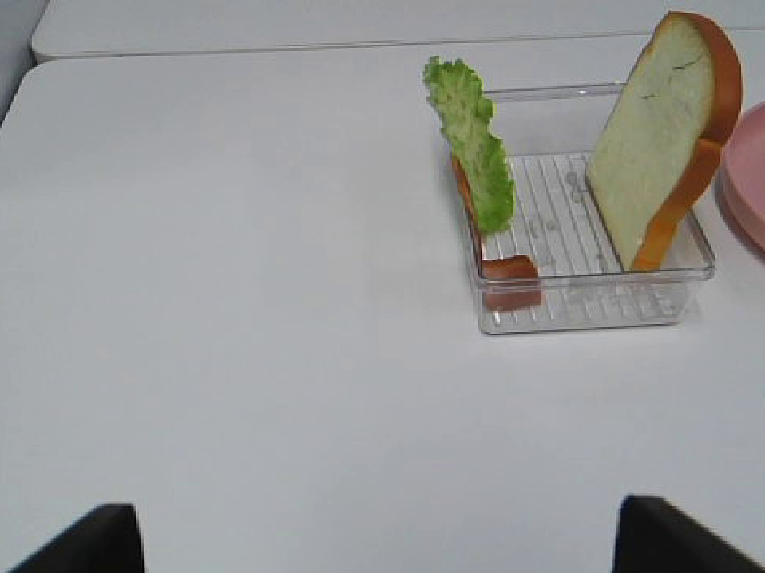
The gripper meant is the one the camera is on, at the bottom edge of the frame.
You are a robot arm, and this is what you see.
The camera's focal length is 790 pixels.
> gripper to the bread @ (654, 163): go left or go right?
Right.
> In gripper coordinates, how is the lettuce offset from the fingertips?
Right 0.059 m / up 0.042 m / forward 0.425 m.
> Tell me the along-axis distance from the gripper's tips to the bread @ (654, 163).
About 0.371 m.
